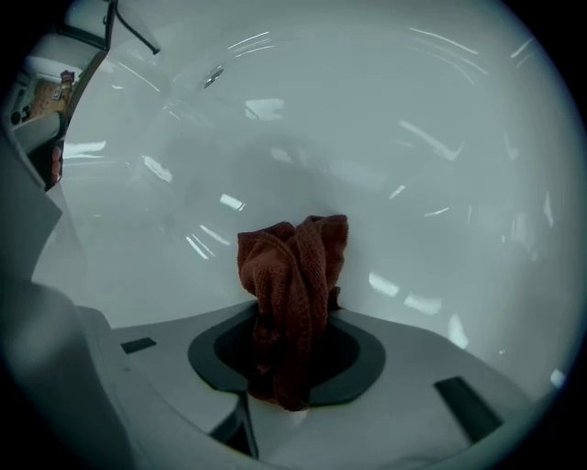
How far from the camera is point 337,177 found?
11.7cm

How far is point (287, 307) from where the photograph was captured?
8.1cm

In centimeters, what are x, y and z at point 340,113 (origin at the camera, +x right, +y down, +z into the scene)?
(4.9, -12.1, 11.1)

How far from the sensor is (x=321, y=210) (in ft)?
0.40

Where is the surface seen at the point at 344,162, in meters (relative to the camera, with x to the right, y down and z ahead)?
(0.048, -0.065, 0.115)

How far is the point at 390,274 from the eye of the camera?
0.336 feet

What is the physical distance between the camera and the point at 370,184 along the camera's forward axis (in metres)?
0.11

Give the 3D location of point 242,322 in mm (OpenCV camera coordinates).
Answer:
(-30, 54, 72)

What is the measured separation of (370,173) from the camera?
0.364ft

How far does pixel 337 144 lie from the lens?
0.377ft

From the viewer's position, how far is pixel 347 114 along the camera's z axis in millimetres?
110

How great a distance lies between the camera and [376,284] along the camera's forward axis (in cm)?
10.5

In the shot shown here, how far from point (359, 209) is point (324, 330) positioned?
0.10 meters
